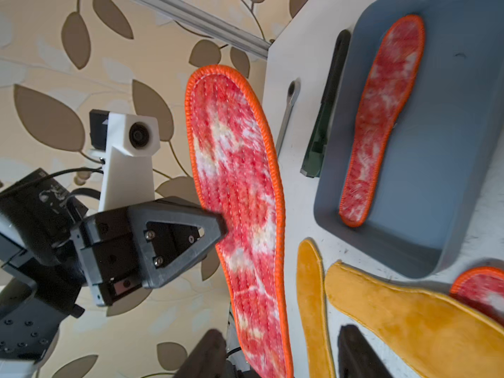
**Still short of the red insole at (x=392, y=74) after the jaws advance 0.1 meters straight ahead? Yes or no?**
yes

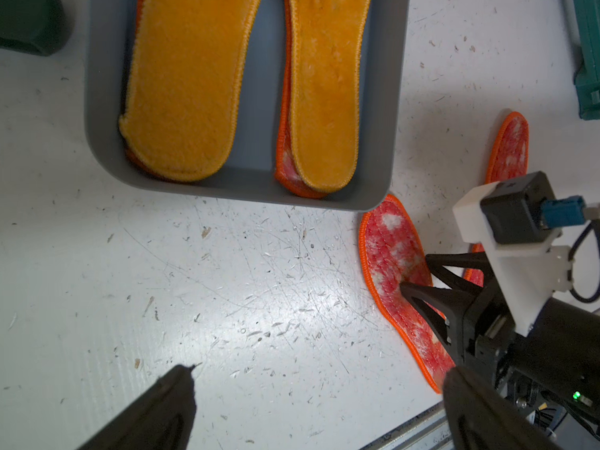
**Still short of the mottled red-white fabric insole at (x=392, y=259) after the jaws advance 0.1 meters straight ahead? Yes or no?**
yes

